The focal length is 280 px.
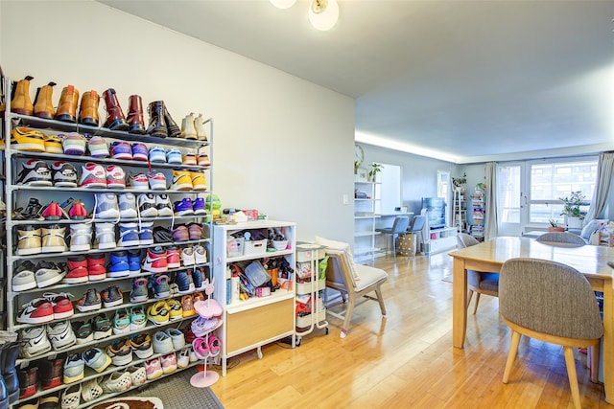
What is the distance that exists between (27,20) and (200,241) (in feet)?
5.33

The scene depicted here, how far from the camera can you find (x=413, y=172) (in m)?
7.17

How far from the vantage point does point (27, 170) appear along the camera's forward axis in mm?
1472

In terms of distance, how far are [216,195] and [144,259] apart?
675 millimetres

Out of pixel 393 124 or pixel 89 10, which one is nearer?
pixel 89 10

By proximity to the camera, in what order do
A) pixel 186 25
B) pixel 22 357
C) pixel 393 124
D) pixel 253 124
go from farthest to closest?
1. pixel 393 124
2. pixel 253 124
3. pixel 186 25
4. pixel 22 357

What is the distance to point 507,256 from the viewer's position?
222cm

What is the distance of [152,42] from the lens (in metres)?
2.03

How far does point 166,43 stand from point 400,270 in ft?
14.7

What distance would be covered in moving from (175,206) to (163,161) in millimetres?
314

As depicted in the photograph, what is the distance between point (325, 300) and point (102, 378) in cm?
199

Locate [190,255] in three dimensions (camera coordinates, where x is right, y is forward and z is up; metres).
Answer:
(-0.79, 1.92, -0.35)

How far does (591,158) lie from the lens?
21.7ft

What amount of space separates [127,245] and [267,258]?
101 centimetres

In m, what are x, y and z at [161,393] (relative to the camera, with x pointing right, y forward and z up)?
(-0.89, 1.73, -1.16)

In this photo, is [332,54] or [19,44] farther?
[332,54]

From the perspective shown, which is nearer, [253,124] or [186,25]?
[186,25]

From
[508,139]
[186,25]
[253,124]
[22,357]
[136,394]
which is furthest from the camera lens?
[508,139]

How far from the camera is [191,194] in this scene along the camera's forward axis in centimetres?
218

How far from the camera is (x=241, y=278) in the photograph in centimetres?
212

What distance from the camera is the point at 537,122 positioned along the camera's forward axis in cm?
448

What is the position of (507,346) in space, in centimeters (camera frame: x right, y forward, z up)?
(164, 232, -117)

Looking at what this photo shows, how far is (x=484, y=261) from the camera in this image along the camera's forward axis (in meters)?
2.11
